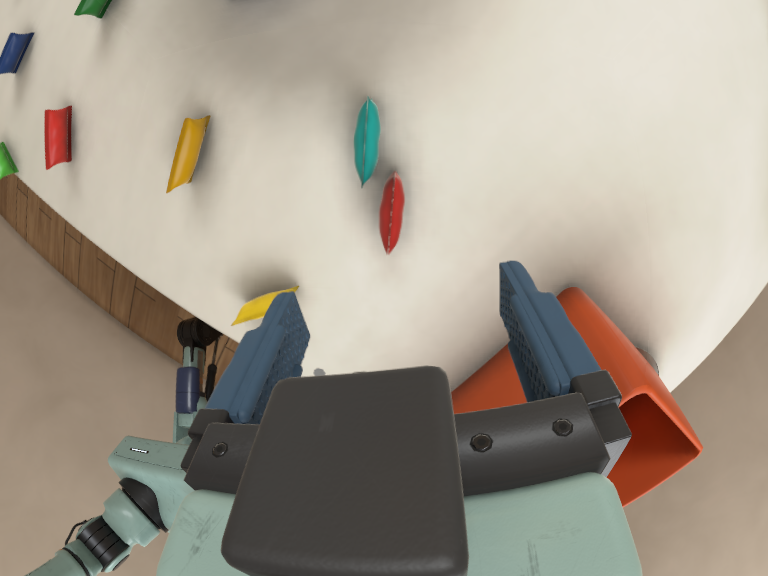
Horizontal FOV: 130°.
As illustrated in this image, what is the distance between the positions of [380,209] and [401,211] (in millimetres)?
18

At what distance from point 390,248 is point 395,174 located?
0.062 m

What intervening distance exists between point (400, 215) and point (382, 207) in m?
0.016

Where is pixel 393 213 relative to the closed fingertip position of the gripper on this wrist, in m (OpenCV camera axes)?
(0.001, -0.067, 0.112)

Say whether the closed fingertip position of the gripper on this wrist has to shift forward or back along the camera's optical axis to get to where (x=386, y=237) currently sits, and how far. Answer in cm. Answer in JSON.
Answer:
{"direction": "forward", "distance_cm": 12.3}

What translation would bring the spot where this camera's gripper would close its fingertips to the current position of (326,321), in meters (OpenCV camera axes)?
(-0.070, 0.030, 0.212)

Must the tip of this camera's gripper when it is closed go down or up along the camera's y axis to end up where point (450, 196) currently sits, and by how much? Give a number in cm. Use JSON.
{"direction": "up", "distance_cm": 9.0}

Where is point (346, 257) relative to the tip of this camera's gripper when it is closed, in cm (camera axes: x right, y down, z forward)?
(-4.4, -3.7, 17.3)

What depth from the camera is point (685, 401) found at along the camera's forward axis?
112.4cm

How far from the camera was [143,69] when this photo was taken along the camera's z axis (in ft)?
0.764

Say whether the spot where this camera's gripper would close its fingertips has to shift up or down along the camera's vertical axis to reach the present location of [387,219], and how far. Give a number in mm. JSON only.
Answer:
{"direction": "up", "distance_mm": 63}

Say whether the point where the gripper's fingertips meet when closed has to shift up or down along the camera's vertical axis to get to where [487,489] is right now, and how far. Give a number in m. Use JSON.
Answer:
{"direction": "down", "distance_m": 0.031}

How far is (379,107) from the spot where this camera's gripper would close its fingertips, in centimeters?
19.0

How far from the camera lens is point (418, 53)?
23.5 centimetres

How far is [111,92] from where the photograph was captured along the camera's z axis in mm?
241

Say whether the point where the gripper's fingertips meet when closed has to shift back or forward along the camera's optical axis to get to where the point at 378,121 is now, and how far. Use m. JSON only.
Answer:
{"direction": "forward", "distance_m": 0.083}

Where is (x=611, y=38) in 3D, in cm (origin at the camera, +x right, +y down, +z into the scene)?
(21.3, -23.4, 20.5)

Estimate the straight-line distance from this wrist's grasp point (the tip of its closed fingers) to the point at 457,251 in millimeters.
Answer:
182

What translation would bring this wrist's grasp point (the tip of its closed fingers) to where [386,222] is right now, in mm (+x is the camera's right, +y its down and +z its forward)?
(-5, -60, 117)

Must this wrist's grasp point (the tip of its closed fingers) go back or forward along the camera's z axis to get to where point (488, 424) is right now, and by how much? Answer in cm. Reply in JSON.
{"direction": "back", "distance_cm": 9.2}
